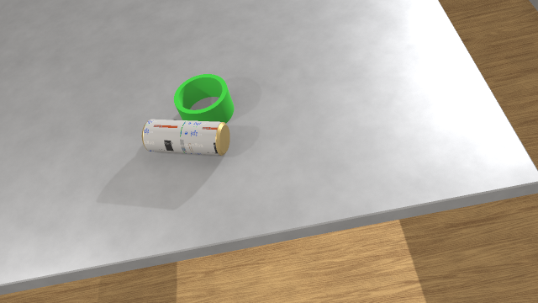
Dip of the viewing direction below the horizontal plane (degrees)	50
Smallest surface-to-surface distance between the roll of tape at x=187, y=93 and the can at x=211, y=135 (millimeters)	5
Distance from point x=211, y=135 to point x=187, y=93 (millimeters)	136
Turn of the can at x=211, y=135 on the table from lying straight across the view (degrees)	12
